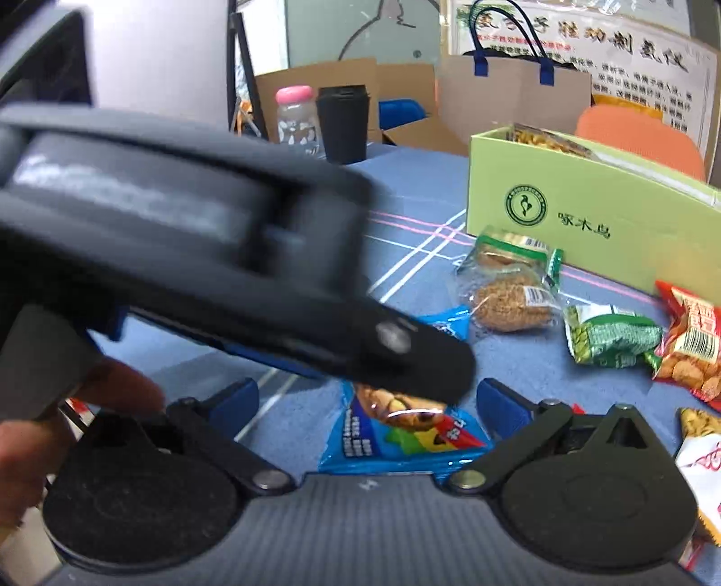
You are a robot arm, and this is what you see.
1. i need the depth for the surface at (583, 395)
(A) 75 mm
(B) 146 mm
B
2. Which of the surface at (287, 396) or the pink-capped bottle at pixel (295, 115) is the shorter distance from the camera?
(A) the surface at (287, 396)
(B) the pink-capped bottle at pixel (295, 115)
A
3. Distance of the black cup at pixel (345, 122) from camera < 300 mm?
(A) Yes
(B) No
B
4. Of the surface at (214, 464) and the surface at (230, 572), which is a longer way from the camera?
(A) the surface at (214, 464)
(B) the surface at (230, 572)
A
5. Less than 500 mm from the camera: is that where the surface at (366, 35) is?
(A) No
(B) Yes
A
